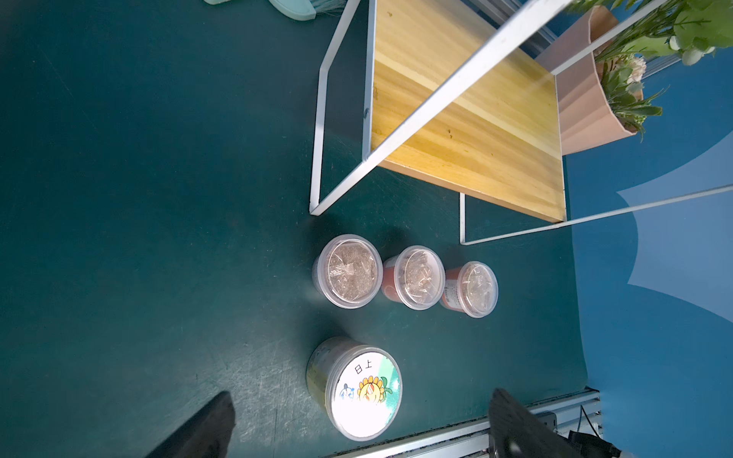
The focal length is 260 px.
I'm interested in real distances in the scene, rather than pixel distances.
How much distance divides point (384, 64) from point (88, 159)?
0.928 ft

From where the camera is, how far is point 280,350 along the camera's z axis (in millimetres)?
300

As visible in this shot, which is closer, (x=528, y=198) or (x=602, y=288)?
(x=528, y=198)

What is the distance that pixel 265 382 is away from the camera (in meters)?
0.290

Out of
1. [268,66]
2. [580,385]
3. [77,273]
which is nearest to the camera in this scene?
[77,273]

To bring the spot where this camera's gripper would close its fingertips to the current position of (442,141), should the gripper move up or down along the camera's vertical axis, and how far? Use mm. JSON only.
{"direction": "up", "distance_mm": 141}

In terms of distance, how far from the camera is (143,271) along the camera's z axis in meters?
0.250

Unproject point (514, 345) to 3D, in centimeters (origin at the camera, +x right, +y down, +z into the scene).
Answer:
(29.7, 17.9, 49.8)

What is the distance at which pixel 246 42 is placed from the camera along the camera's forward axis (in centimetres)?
31.8

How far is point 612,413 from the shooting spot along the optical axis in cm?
59.3

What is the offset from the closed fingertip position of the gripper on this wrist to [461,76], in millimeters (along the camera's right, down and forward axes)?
(47, -126, 26)

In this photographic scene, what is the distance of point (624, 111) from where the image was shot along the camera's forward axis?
41.7 centimetres

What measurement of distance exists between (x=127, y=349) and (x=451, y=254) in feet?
1.422

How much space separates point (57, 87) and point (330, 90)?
27.6cm

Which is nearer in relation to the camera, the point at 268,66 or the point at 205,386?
the point at 205,386

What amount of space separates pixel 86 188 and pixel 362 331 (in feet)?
1.061

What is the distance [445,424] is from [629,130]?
536 mm

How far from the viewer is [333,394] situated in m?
0.239

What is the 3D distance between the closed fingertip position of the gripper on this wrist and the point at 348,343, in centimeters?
20.2

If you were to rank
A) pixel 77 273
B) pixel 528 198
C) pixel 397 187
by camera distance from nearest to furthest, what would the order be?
pixel 77 273
pixel 528 198
pixel 397 187

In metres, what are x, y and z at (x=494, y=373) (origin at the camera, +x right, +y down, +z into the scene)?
(0.242, 0.214, 0.464)

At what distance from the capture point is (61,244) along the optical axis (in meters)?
0.225

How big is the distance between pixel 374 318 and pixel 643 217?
0.666 m

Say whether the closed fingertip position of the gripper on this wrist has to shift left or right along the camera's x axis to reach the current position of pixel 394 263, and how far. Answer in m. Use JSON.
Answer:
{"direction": "right", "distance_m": 0.042}

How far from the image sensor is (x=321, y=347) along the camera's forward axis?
31.2 centimetres

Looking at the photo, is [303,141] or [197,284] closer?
[197,284]

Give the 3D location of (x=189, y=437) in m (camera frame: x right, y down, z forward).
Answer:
(-0.047, 0.049, 0.070)
